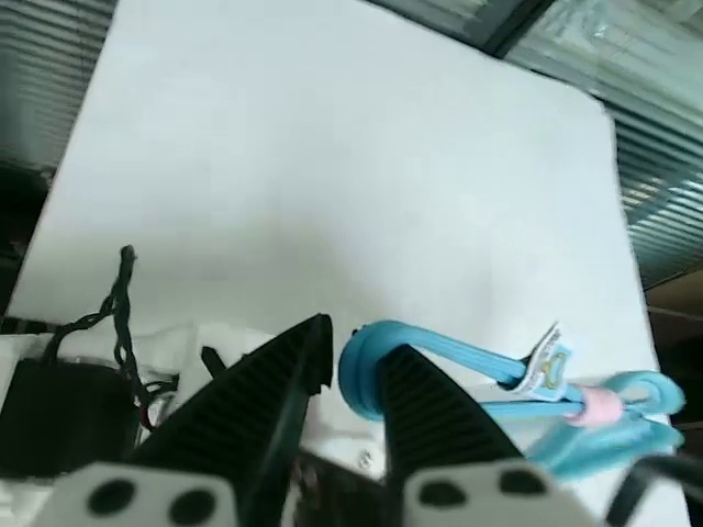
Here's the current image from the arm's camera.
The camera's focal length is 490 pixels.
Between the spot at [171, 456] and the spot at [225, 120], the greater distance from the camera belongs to the spot at [225, 120].
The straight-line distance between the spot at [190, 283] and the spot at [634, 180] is 0.82 metres.
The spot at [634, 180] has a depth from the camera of 0.89 metres.
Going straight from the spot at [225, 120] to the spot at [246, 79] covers 0.06 metres.
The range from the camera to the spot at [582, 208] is 0.66 metres.
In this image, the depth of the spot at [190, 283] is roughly 0.38 metres.
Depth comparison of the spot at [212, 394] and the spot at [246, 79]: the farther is the spot at [246, 79].
